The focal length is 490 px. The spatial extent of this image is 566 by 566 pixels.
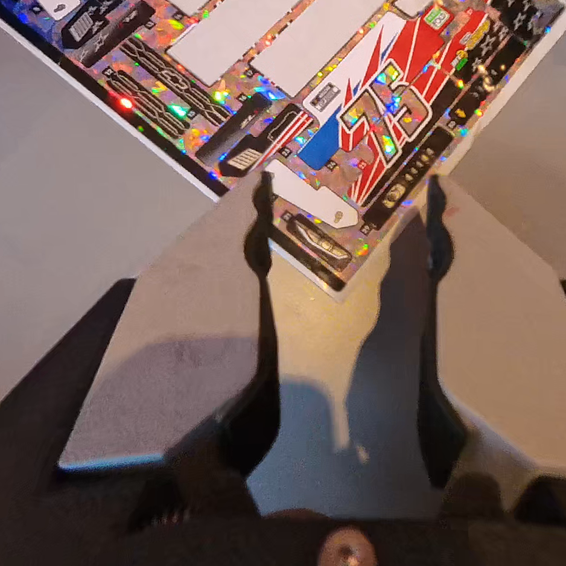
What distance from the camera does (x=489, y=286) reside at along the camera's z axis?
8.7 centimetres

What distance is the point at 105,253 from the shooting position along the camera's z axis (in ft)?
0.557

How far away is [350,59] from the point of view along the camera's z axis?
17.7cm

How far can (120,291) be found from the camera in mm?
95

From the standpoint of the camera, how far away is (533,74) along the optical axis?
174mm

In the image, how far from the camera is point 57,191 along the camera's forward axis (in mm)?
173

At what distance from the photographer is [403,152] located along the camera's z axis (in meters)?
0.171

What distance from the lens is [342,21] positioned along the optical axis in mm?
179
